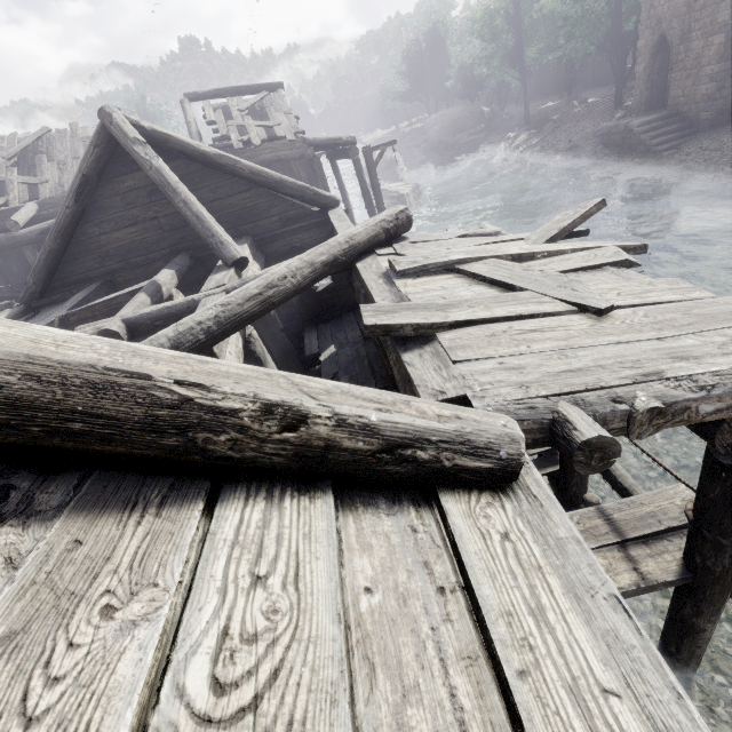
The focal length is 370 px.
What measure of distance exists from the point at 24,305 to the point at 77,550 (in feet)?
38.6

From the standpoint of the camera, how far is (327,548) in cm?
125

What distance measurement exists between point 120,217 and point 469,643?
1118cm

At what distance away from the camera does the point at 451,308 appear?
10.9 ft

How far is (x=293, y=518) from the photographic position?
134 cm

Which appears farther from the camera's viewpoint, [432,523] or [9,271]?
[9,271]

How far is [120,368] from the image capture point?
128 centimetres

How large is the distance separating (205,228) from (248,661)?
25.0 feet

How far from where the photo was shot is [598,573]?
140 centimetres

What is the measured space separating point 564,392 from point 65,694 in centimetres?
253

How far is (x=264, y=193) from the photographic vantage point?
9266 millimetres

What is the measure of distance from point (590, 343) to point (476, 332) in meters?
0.85

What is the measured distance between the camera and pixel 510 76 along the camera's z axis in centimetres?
3497

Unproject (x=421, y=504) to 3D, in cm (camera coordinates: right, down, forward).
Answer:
(25, 62, 163)

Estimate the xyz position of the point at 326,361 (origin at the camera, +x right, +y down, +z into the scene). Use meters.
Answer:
(-1.01, -0.10, 9.38)

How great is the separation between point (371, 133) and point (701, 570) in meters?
92.1

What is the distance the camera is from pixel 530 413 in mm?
2279

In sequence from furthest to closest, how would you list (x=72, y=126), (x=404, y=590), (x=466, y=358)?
(x=72, y=126)
(x=466, y=358)
(x=404, y=590)

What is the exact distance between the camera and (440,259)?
14.8 ft

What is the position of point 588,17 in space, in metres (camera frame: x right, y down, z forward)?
(16.22, -25.39, 26.69)

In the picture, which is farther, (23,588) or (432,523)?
(432,523)

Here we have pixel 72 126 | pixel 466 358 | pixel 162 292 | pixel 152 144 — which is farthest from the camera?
pixel 72 126

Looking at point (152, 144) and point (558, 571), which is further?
point (152, 144)
